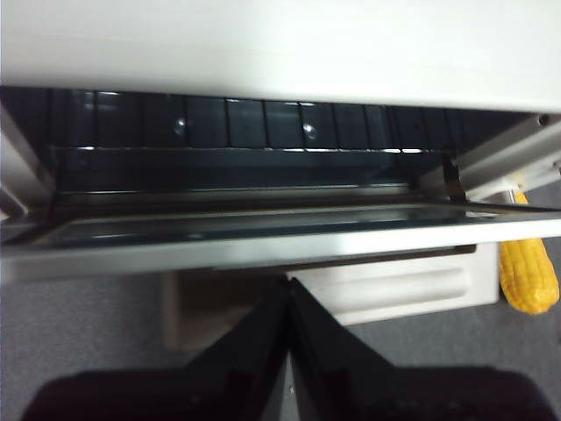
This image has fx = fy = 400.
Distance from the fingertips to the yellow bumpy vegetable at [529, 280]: 303 mm.
